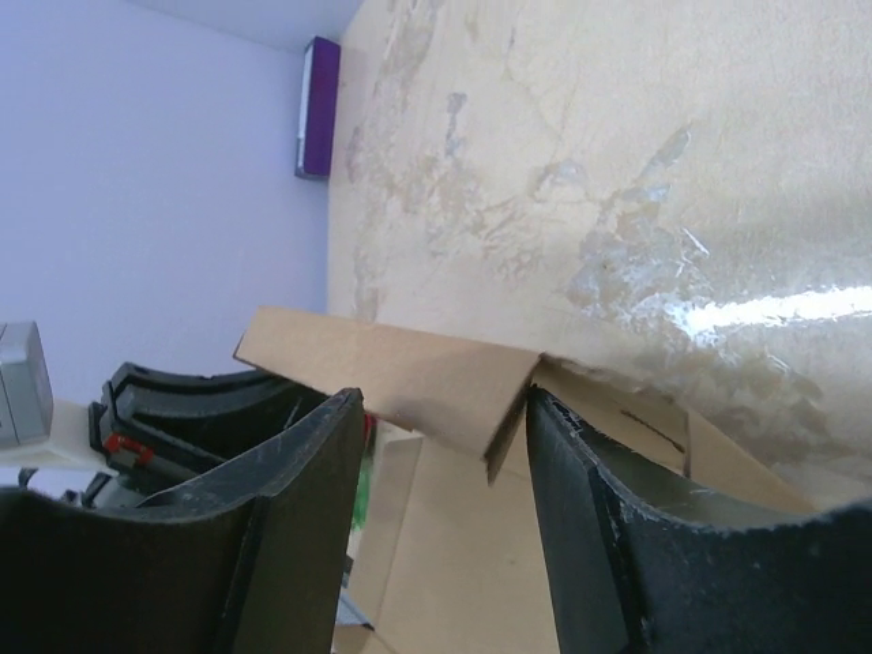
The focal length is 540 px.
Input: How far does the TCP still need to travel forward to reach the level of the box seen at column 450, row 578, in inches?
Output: 0.3 inches
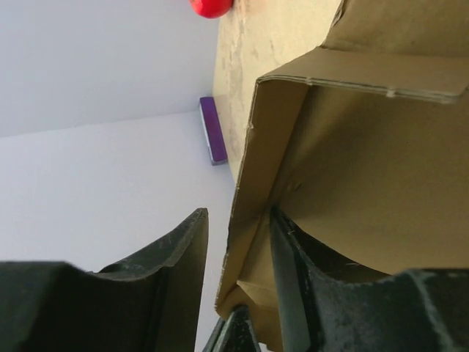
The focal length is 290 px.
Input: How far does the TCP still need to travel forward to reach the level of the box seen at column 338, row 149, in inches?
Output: 0.6 inches
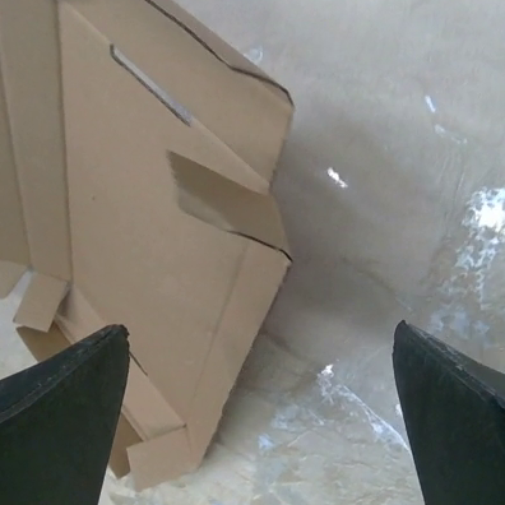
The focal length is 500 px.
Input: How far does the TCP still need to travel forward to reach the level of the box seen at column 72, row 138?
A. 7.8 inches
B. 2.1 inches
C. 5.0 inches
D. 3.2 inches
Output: C
